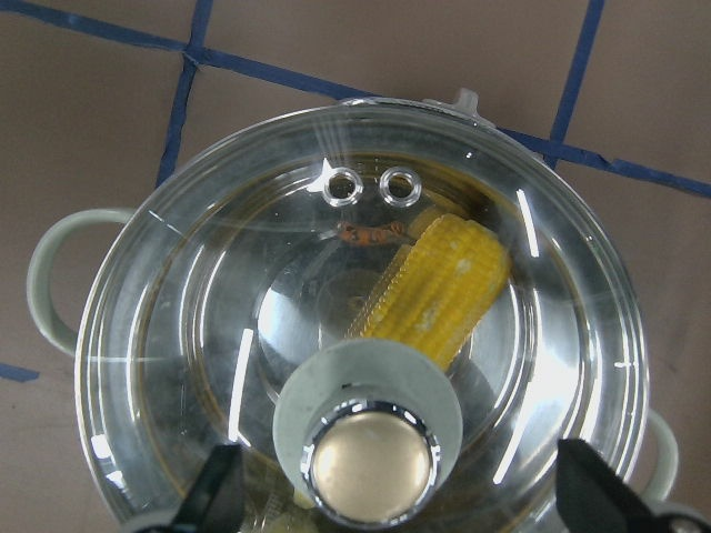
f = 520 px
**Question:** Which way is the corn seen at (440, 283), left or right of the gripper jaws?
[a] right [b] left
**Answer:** [a]

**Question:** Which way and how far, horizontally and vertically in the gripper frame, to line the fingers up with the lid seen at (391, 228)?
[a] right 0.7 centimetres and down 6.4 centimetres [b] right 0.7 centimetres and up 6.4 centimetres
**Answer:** [b]

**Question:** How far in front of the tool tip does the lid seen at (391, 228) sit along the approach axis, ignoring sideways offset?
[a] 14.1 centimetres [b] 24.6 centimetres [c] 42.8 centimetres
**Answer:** [a]

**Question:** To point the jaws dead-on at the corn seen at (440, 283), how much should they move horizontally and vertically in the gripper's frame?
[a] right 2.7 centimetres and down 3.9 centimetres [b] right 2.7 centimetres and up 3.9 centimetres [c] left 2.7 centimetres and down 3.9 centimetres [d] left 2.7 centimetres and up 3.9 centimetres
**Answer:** [b]

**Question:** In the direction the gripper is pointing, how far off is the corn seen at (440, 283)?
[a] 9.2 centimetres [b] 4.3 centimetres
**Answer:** [a]

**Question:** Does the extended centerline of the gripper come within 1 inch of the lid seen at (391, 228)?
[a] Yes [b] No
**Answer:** [b]

